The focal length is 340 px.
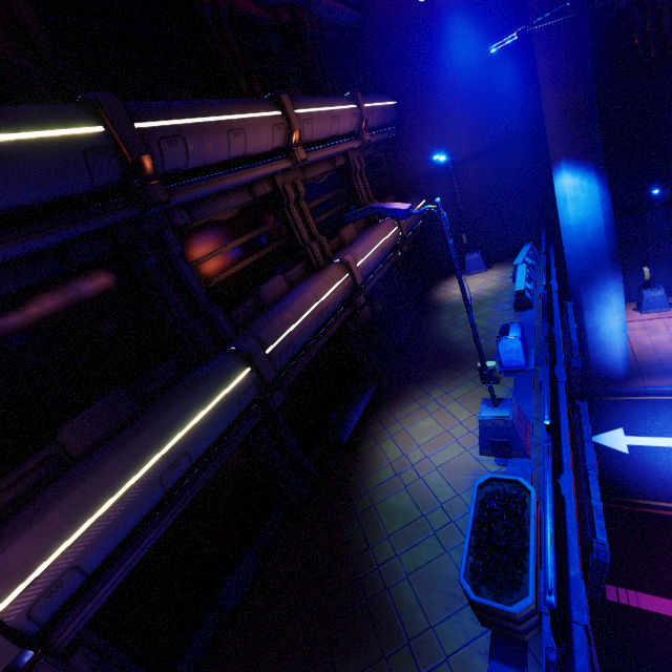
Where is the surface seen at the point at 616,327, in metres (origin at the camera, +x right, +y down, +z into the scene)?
(10.38, -0.33, 12.42)

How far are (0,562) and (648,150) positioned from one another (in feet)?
75.1

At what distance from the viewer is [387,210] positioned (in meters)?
6.27

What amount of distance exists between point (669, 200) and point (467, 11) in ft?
39.5

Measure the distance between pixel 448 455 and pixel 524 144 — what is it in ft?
52.0

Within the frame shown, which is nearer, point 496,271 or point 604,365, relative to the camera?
point 604,365

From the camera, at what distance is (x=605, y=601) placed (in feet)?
27.2

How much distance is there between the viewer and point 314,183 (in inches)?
470

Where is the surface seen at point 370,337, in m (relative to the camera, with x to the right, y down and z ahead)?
(1.41, 0.06, 13.84)

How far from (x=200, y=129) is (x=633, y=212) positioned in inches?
750

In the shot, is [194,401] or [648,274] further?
[648,274]

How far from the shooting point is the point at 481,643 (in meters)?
5.13

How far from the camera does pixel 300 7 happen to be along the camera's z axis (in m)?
11.7

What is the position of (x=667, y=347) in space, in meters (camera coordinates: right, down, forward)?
(13.76, 0.46, 13.95)

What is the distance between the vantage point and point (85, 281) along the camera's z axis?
593cm

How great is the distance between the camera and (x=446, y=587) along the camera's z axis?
19.5ft

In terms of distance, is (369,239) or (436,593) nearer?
(436,593)

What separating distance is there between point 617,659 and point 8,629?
1123 centimetres

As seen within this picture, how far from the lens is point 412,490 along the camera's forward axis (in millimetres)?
7910

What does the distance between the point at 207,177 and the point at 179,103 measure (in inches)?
53.6

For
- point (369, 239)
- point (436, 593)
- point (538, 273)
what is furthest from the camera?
point (538, 273)

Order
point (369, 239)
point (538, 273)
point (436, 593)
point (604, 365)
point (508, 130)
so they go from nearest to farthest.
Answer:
point (436, 593) → point (369, 239) → point (604, 365) → point (538, 273) → point (508, 130)

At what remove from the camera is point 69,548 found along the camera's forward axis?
14.2 ft
